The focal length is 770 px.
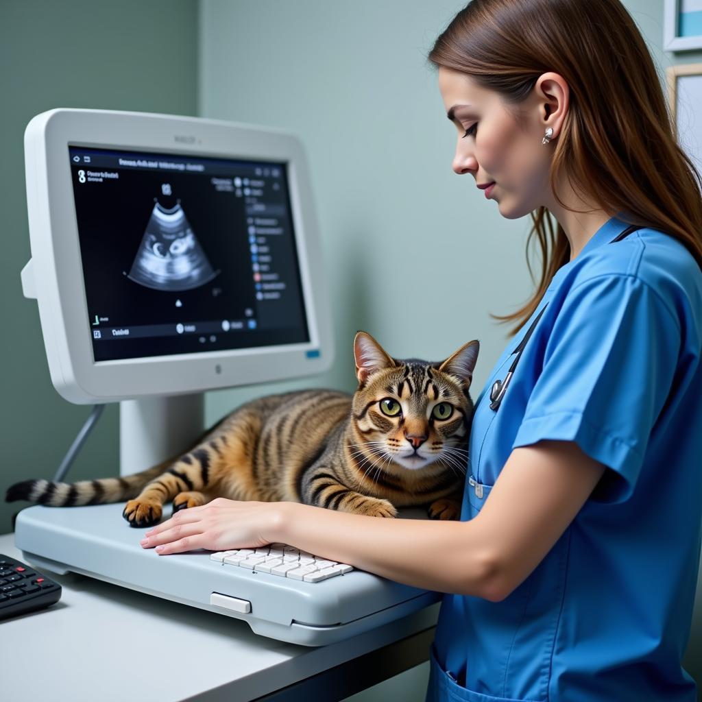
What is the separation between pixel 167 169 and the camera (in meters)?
1.31

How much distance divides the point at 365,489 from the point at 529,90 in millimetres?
581

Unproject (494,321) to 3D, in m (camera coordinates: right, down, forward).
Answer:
(0.27, -0.06, 1.47)

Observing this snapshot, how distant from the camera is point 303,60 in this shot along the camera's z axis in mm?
1720

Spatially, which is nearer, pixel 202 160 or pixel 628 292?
pixel 628 292

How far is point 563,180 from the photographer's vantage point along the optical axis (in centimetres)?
91

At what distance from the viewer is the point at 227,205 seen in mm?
1391

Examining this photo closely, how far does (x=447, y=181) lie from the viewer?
4.97 ft

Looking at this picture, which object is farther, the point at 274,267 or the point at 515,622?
the point at 274,267

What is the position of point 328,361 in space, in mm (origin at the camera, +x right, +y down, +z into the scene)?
(-45, 21, 1505)

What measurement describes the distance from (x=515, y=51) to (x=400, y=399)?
47 cm

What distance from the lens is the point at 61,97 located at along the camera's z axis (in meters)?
1.60

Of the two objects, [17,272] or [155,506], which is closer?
[155,506]

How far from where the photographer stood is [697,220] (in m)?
0.91

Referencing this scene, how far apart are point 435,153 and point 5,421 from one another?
1013mm

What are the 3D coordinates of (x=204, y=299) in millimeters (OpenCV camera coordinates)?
(-254, -90, 1341)

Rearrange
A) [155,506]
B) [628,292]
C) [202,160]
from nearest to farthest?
[628,292]
[155,506]
[202,160]

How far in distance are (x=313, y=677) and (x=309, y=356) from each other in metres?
0.70

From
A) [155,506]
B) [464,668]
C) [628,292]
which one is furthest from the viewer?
[155,506]

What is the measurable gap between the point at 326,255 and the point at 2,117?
0.71m

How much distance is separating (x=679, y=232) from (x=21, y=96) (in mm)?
1271

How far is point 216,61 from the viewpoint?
1.89 meters

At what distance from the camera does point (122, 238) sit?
123 centimetres
